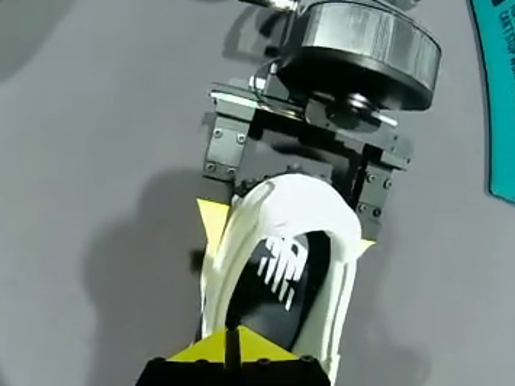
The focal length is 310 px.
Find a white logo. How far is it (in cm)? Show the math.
Location: (279, 269)
Edges: (258, 264), (301, 278)
Span in the image = sqrt((301 - 258)^2 + (278 - 264)^2) = 45 px
Physical span ≈ 3.0 cm
Depth = focal length * physical span / span in the image = 310 * 3.0 / 45 = 20.7 cm
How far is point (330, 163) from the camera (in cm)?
23.8
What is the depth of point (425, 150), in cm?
24.1
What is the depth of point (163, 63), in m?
0.235
